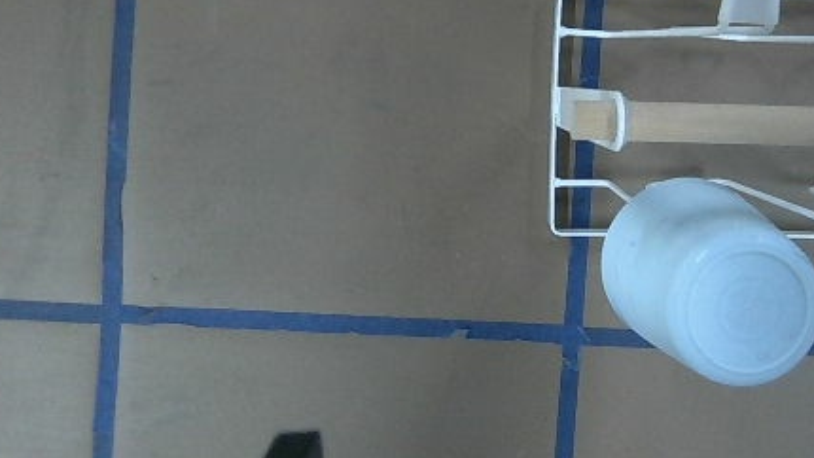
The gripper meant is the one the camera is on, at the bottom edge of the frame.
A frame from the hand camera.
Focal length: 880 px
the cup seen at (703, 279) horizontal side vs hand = right
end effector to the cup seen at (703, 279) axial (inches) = 5.8
